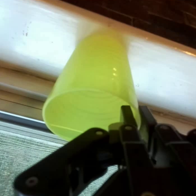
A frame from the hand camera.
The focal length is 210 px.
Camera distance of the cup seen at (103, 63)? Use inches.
About 6.5 in

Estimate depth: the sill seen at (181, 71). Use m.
About 0.223 m

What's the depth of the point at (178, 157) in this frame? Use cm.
About 9.4 cm

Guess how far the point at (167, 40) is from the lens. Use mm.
About 209 mm

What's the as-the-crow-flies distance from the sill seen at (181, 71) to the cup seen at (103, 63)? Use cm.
About 10.3 cm

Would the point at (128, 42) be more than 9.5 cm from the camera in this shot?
Yes

